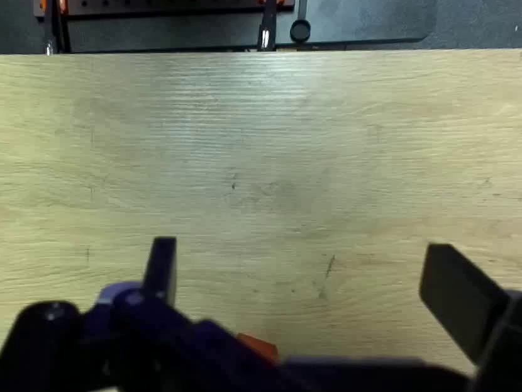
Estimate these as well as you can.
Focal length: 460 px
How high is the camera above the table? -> 454 millimetres
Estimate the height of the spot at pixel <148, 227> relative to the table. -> 0 millimetres
